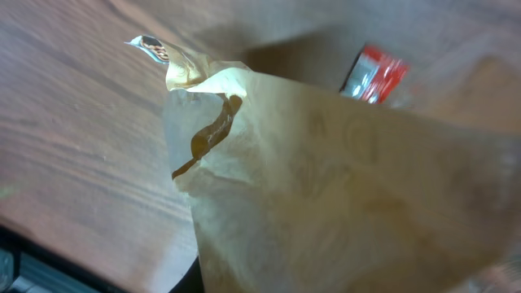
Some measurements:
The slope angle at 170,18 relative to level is 0 degrees.
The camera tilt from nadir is 27 degrees.
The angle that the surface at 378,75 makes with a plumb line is 81 degrees.
